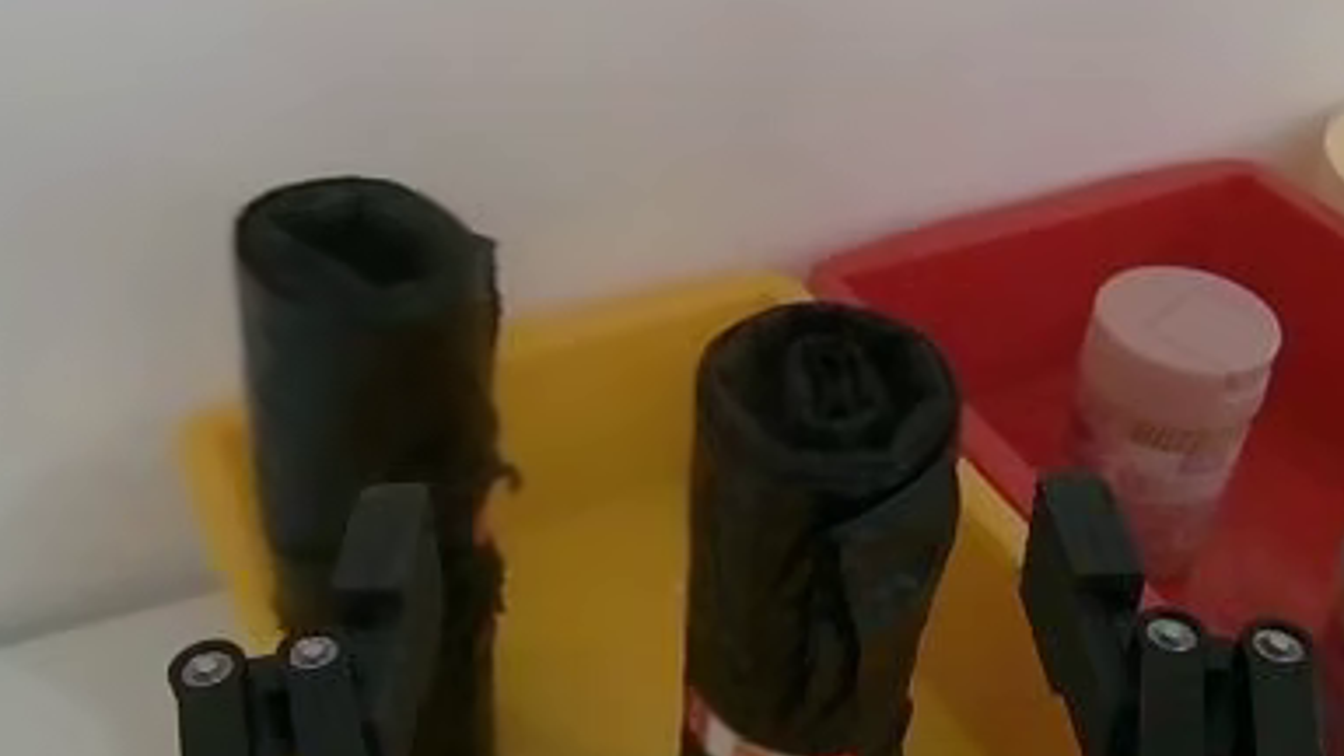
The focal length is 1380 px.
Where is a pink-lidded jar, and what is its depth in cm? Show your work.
Location: (1181, 348)
Opposite edges: (1080, 391), (1239, 444)
Apparent size = √((1239 − 1080)² + (444 − 391)²) = 168 px
Physical size ≈ 4.5 cm
Depth = focal length × physical size / apparent size = 1380 × 4.5 / 168 = 37.0 cm
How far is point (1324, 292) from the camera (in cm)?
45.6
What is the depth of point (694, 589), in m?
0.240
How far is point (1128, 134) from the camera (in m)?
0.465
